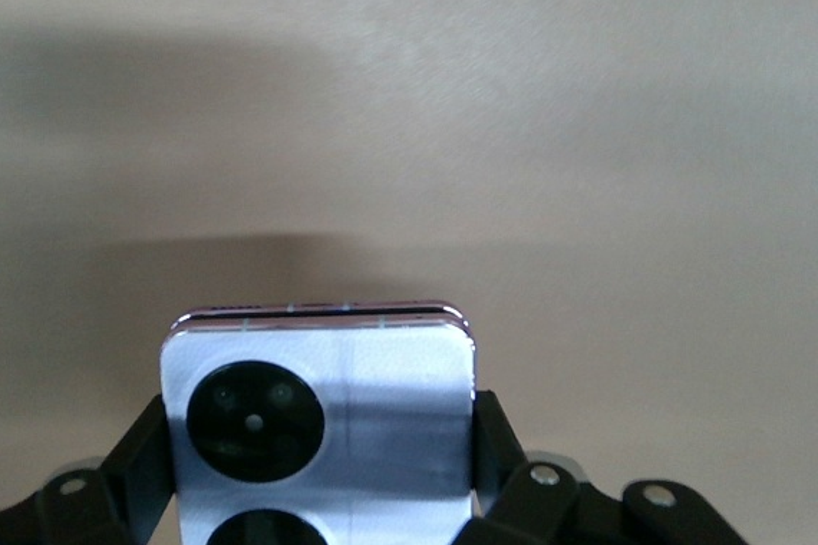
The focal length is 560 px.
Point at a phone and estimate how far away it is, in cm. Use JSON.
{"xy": [319, 418], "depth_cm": 12.9}
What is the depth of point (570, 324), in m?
0.227
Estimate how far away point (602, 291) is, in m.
0.225
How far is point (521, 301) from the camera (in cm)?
22.1
